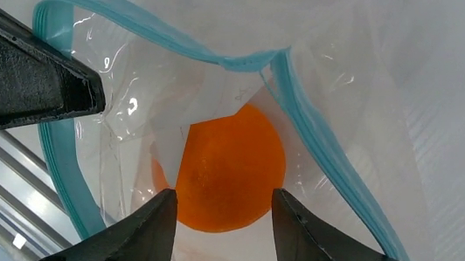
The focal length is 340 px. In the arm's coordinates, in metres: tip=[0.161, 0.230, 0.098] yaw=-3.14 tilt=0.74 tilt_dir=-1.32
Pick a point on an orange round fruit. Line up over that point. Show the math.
Orange round fruit: pixel (232, 167)
Where the gripper would land: (239, 173)
Offset right in the picture ≈ -0.004 m
Offset up in the picture ≈ 0.003 m
Picture right, in the arm's axes = (cos(yaw), sin(yaw)) = (cos(-3.14), sin(-3.14)) = (-1.000, -0.002)
Picture up, in the arm's axes = (-sin(yaw), cos(yaw)) = (0.002, -1.000)
Move = offset right · picture right + offset up · picture up = -0.004 · (-1.000, -0.002) + 0.003 · (0.002, -1.000) = (0.004, -0.003) m
Target = tip + move = (0.161, 0.230) + (0.004, -0.003) = (0.165, 0.227) m
Distance to move = √(0.004² + (-0.003)²) = 0.005 m
Lined up already (within 0.02 m)? 0.005 < 0.02, so yes
